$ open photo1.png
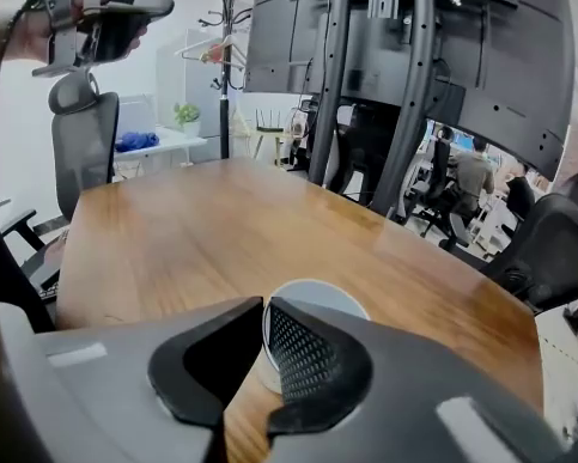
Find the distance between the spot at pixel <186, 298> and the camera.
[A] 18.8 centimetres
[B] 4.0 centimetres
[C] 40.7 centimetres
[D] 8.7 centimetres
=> A
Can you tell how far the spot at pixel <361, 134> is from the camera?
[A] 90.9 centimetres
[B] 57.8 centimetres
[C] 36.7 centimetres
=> A
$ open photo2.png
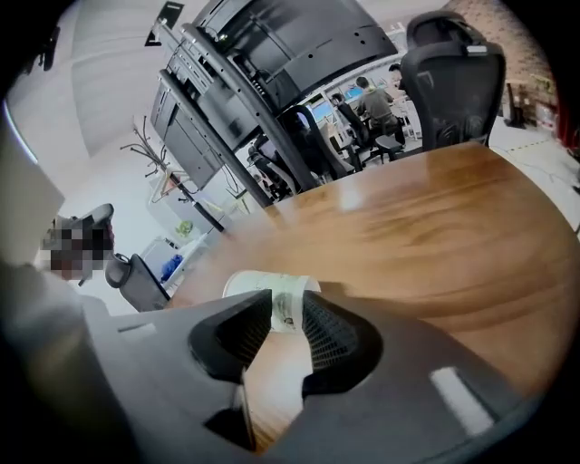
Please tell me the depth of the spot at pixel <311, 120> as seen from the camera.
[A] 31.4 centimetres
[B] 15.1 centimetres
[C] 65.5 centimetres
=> C
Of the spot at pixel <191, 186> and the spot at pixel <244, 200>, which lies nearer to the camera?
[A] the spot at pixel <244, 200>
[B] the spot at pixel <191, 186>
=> B
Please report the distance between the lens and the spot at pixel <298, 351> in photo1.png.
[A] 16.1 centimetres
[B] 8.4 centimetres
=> B
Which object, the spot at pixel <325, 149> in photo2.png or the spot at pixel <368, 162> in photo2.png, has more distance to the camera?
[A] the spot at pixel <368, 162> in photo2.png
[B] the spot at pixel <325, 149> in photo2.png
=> A
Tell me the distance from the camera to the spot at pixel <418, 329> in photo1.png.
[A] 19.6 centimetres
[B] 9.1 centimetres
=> A
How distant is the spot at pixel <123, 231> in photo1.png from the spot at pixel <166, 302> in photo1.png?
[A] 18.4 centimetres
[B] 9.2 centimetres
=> A
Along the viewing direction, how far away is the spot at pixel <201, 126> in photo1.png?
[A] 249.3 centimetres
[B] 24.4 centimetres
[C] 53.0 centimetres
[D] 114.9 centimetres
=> D
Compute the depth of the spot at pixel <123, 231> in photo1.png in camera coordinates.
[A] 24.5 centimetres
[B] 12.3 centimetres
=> A
